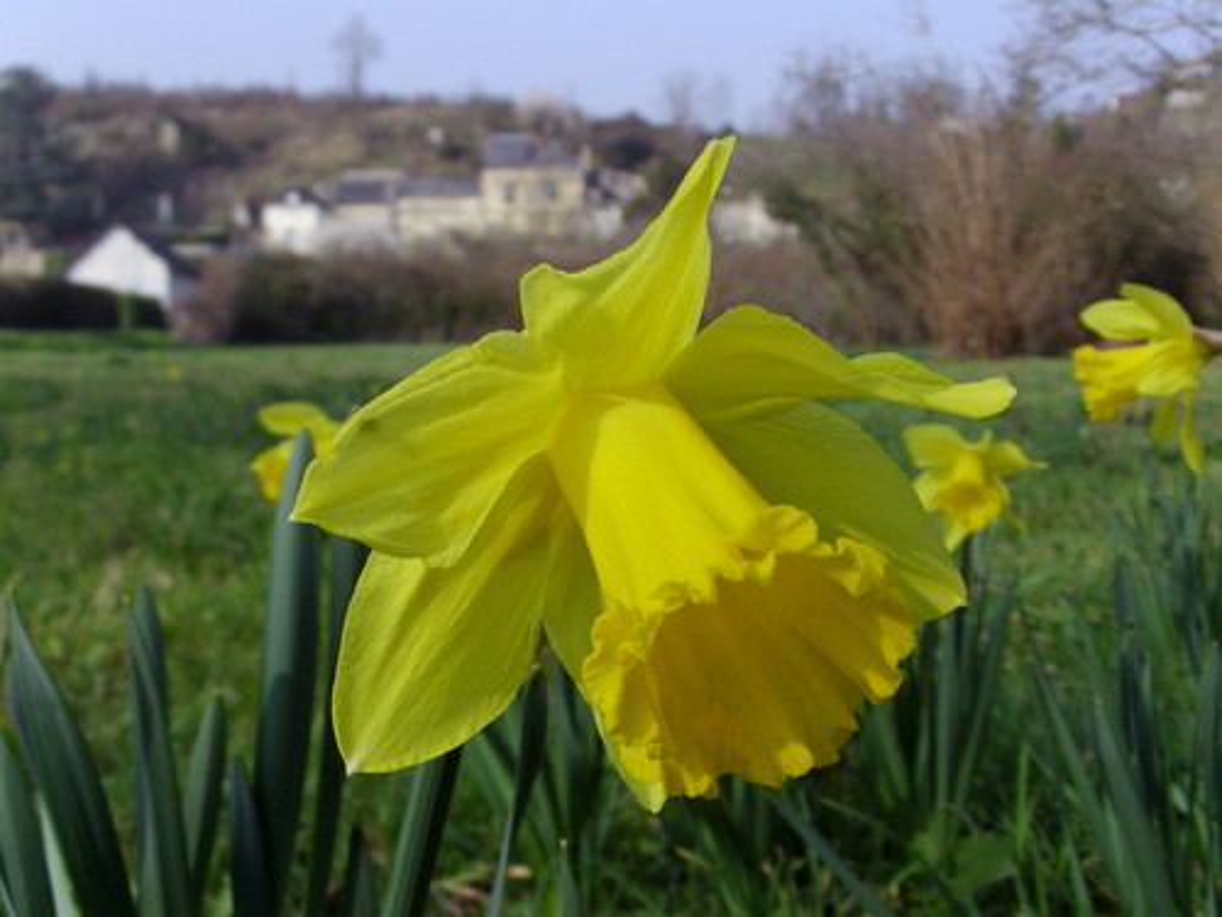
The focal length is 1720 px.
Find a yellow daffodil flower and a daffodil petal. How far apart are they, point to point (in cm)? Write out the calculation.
Yellow daffodil flower: pixel (634, 526), depth ~ 21.1 cm
Daffodil petal: pixel (812, 370), depth ~ 21.0 cm
Difference in the image plane ~ 2.9 cm
Depth difference = 21.1 - 21.0 = 0.1 cm
Straight-line distance = sqrt(difference in the image plane**2 + depth difference**2) = sqrt(2.9**2 + 0.1**2) = 2.9 cm
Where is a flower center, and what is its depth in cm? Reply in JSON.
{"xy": [717, 607], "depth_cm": 21.2}
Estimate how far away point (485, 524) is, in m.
0.212
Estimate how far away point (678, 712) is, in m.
0.210
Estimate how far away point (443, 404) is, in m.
0.210
